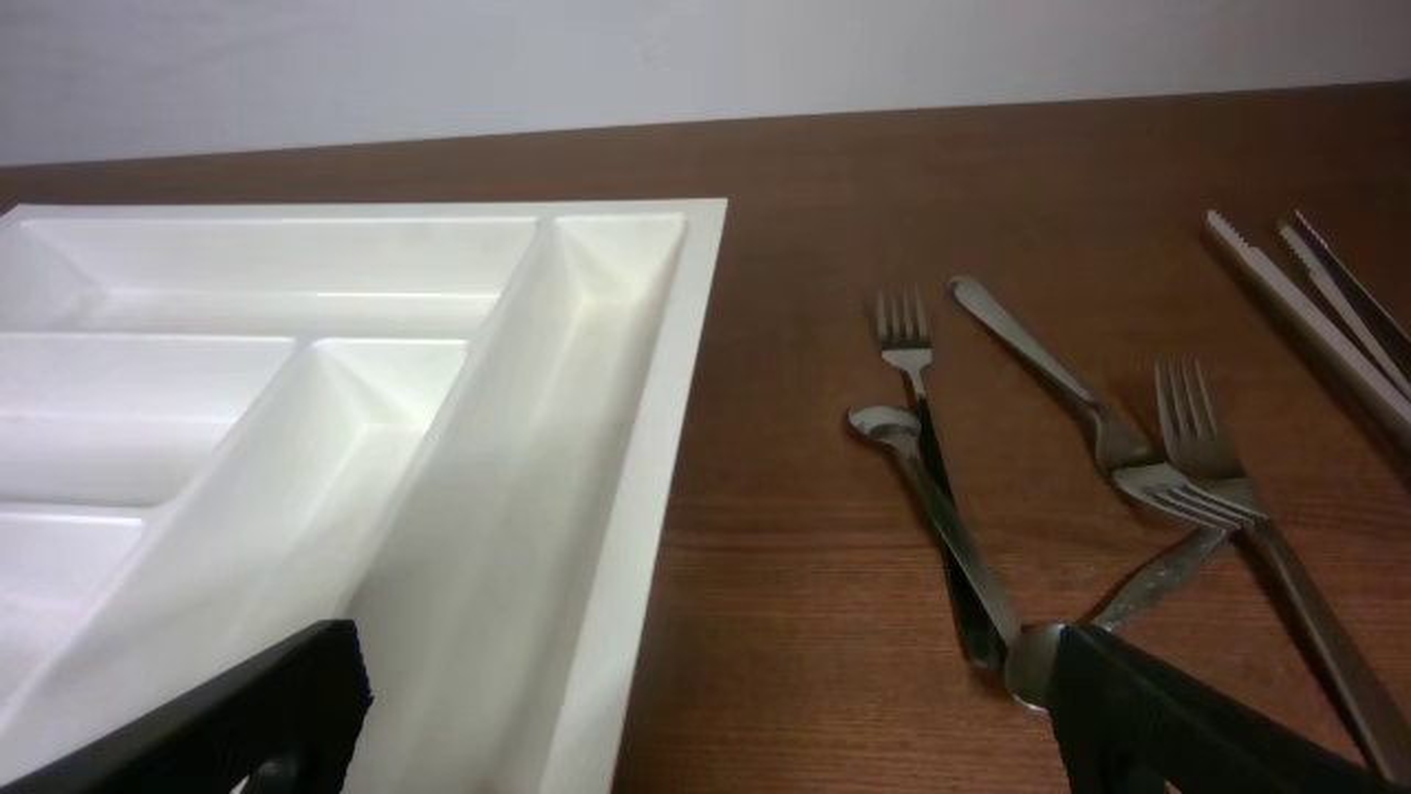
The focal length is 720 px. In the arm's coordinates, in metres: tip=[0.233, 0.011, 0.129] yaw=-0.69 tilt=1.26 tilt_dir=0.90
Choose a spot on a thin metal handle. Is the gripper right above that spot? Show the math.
Thin metal handle: pixel (1379, 728)
Going straight down, the gripper lands: below the image
Error right in the image ≈ 0.188 m
Error up in the image ≈ 0.041 m
Image right, in the arm's axes = (cos(yaw), sin(yaw)) = (cos(-0.69), sin(-0.69)) = (0.771, -0.637)
Image up, in the arm's axes = (-sin(yaw), cos(yaw)) = (0.637, 0.771)
Move = error right * image right + error up * image up = 0.188 * (0.771, -0.637) + 0.041 * (0.637, 0.771) = (0.171, -0.088) m
Goal = tip + move = (0.233, 0.011) + (0.171, -0.088) = (0.404, -0.077) m
Length of the move = sqrt(0.171^2 + (-0.088)^2) = 0.192 m
Lined up (within 0.02 m)? 0.192 >= 0.02, so no
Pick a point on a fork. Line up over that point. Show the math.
Fork: pixel (905, 334)
Going straight down, the gripper lands: below the image
Error right in the image ≈ 0.091 m
Error up in the image ≈ 0.234 m
Image right, in the arm's axes = (cos(yaw), sin(yaw)) = (cos(-0.69), sin(-0.69)) = (0.771, -0.637)
Image up, in the arm's axes = (-sin(yaw), cos(yaw)) = (0.637, 0.771)
Move = error right * image right + error up * image up = 0.091 * (0.771, -0.637) + 0.234 * (0.637, 0.771) = (0.219, 0.122) m
Goal = tip + move = (0.233, 0.011) + (0.219, 0.122) = (0.452, 0.133) m
Length of the move = sqrt(0.219^2 + 0.122^2) = 0.251 m
Already lined up (within 0.02 m)? 0.251 >= 0.02, so no
